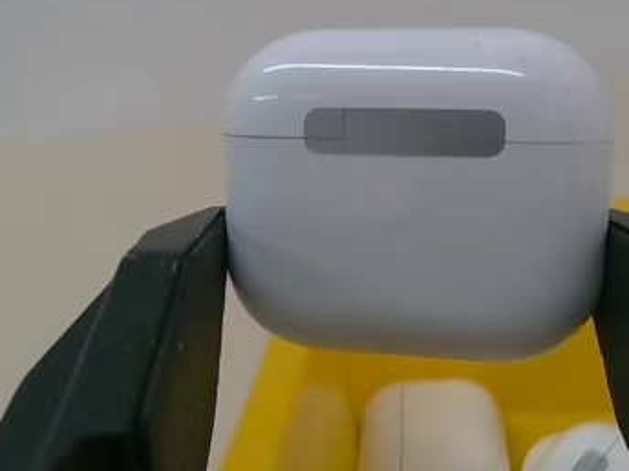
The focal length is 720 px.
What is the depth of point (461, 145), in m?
0.09
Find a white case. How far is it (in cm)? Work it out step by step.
Pixel: (417, 188)
Endpoints: (225, 193), (611, 193)
Size in the image = 611 - 225 = 386 px
Actual size ≈ 4.8 cm
Distance = focal length * actual size / size in the image = 720 * 4.8 / 386 = 9.0 cm
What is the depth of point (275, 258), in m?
0.09
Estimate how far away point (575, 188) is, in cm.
8.5
